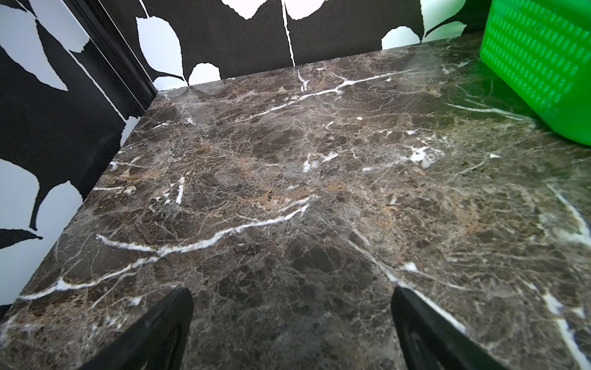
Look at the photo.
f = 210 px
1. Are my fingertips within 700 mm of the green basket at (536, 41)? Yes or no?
Yes
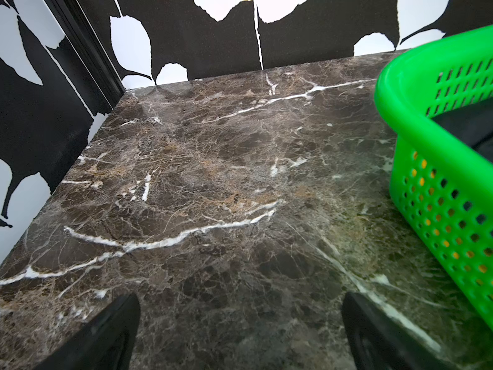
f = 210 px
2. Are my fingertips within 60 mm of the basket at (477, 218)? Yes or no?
No
